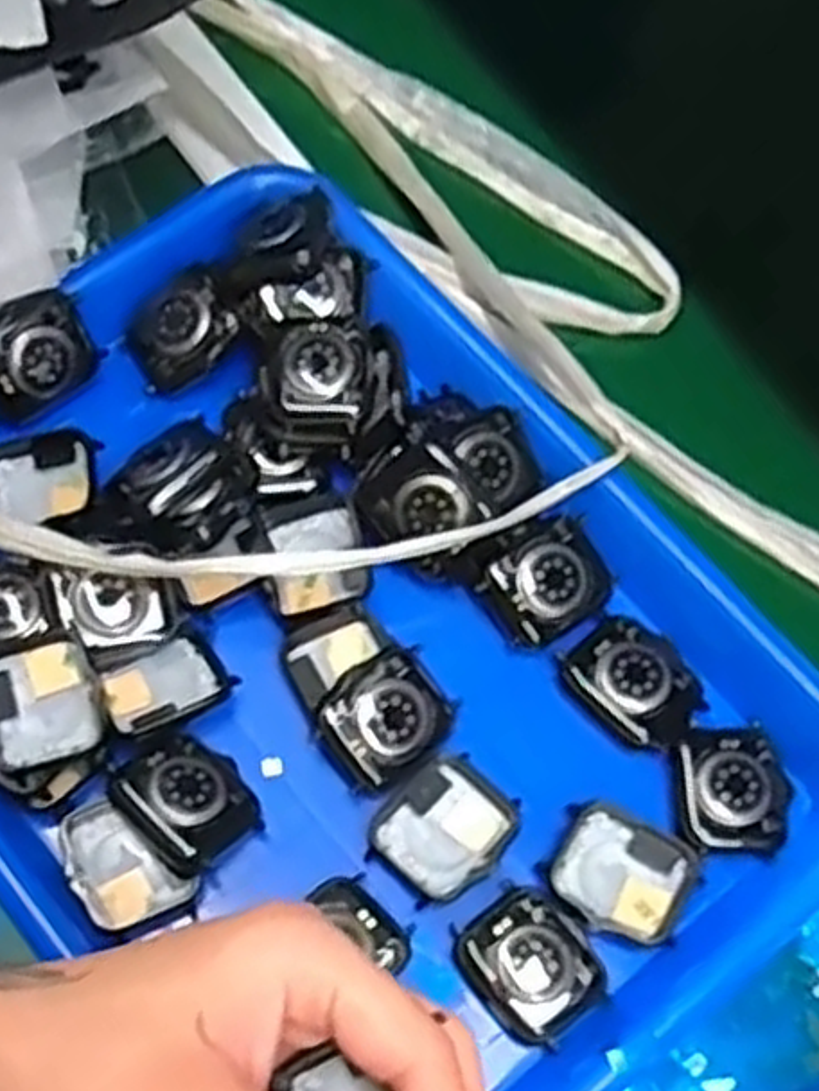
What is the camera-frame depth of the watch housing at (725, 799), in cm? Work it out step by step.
Opposite edges: (732, 728), (732, 854)
True size parallel to the image plane ≈ 4.2 cm
Size in the image = 854 - 728 = 126 px
Focal length ≈ 1190 px
Depth = focal length · true size / size in the image = 1190 · 4.2 / 126 = 39.7 cm
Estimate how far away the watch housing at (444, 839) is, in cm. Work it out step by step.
Opposite edges: (487, 781), (399, 879)
True size parallel to the image plane ≈ 4.3 cm
Size in the image = √((487 - 399)² + (879 - 781)²) = 132 px
Depth = focal length · true size / size in the image = 1190 · 4.3 / 132 = 38.8 cm
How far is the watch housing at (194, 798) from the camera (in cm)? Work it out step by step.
Opposite edges: (144, 747), (229, 853)
True size parallel to the image plane ≈ 4.4 cm
Size in the image = √((229 - 144)² + (853 - 747)²) = 136 px
Depth = focal length · true size / size in the image = 1190 · 4.4 / 136 = 38.5 cm
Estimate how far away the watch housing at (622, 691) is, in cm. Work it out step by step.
Opposite edges: (587, 635), (684, 734)
True size parallel to the image plane ≈ 4.8 cm
Size in the image = √((684 - 587)² + (734 - 635)²) = 139 px
Depth = focal length · true size / size in the image = 1190 · 4.8 / 139 = 41.1 cm
